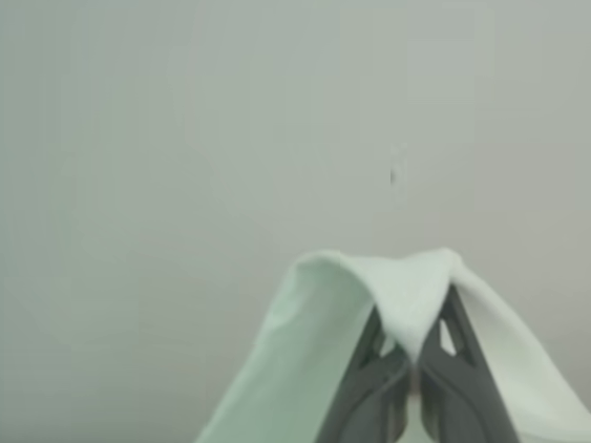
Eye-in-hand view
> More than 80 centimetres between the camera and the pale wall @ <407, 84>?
No
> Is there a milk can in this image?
No
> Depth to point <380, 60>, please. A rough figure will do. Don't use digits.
Forty centimetres
